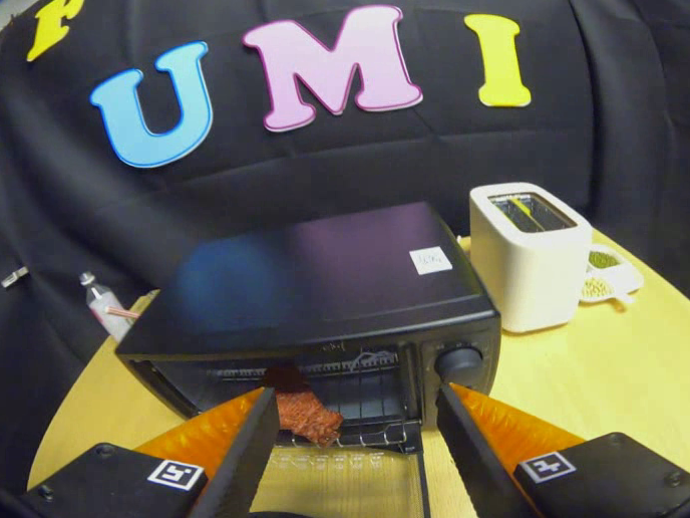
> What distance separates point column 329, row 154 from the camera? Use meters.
Close to 0.660m.
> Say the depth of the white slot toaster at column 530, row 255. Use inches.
12.3in or so.
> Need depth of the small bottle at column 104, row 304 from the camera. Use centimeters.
About 46.8cm.
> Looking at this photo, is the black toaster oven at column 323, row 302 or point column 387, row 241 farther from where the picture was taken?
It would be point column 387, row 241.
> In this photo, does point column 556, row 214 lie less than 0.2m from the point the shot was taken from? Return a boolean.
false
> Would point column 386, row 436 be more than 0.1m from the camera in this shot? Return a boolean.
true
